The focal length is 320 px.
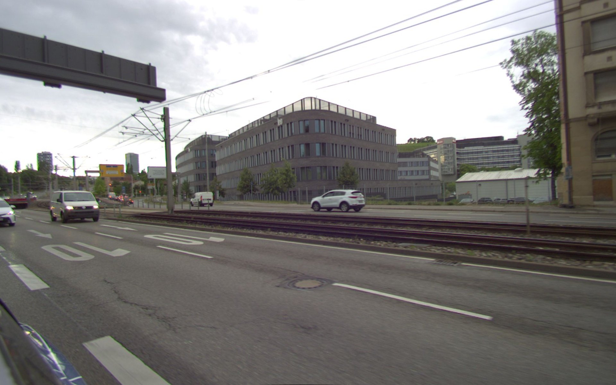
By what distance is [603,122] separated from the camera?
20167 mm

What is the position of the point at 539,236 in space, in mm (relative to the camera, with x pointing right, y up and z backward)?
(6546, -1215, -8884)

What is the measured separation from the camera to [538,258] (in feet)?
20.8

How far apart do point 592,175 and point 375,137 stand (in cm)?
4373

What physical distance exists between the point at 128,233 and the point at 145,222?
4.62m

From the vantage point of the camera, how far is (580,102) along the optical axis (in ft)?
68.5

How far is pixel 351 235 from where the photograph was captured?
10338 millimetres

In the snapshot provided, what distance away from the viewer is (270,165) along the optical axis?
57207 millimetres

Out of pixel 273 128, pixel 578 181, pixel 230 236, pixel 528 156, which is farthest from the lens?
pixel 273 128

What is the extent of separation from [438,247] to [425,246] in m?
0.31

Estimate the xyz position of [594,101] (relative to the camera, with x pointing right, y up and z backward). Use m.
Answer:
(18.08, 5.42, -19.88)

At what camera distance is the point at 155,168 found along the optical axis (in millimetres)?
69177

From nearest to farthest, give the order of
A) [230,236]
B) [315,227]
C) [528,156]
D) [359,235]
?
[359,235], [230,236], [315,227], [528,156]

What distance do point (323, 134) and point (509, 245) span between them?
4462 centimetres

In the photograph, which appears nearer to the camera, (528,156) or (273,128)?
(528,156)

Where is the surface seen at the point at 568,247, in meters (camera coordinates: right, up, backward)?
(6.24, -1.27, -7.51)

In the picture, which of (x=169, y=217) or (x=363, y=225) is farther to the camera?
(x=169, y=217)

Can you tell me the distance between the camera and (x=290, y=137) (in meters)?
52.0

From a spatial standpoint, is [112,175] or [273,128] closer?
[273,128]

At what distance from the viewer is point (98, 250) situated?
29.6 ft

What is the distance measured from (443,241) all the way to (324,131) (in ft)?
145

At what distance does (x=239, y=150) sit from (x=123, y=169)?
24003 millimetres

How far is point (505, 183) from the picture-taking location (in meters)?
69.3
